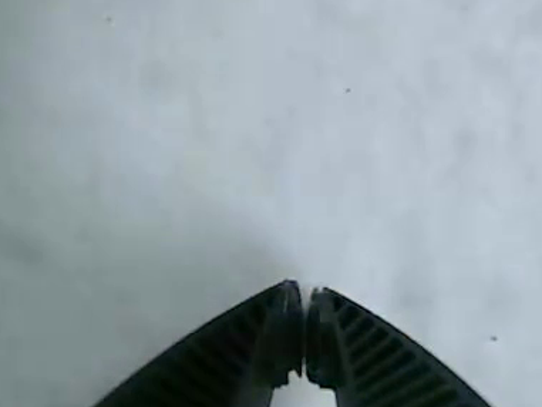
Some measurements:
Say the depth of the spot at pixel x=300, y=310.
12.3 cm
Compute the depth of the spot at pixel x=90, y=182 in camera coordinates.
13.9 cm
what depth is the spot at pixel x=475, y=308 at
13.7 cm
If you stretched a string from the spot at pixel x=90, y=182 straight to the spot at pixel x=9, y=366, how long would it be?
4.0 cm
Measure how far the spot at pixel x=515, y=113 and the spot at pixel x=300, y=310 are from each other.
6.7 cm
